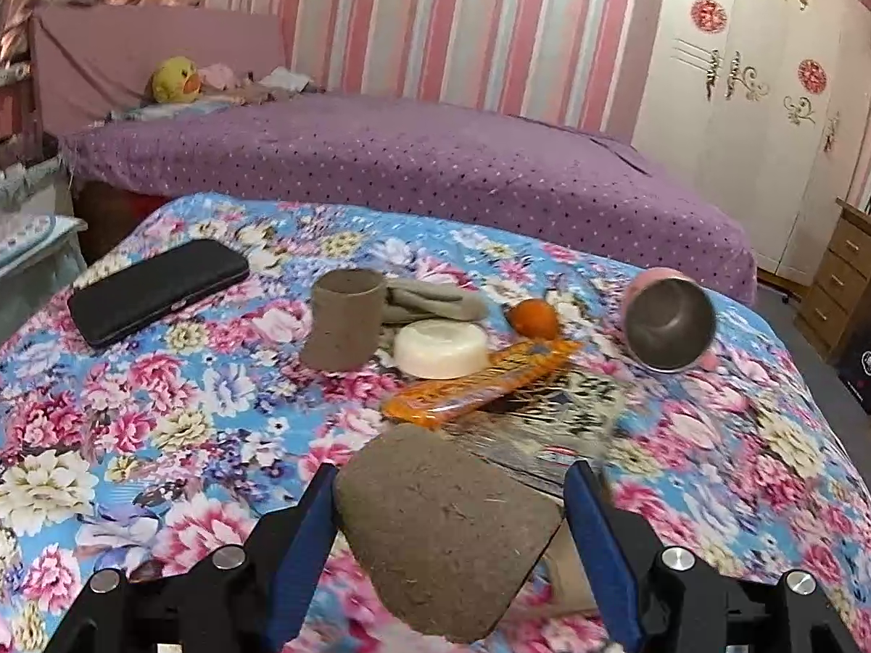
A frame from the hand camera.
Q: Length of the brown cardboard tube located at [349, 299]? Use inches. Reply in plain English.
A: Estimated 2.6 in.
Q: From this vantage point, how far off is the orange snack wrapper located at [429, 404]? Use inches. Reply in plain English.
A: 8.4 in.
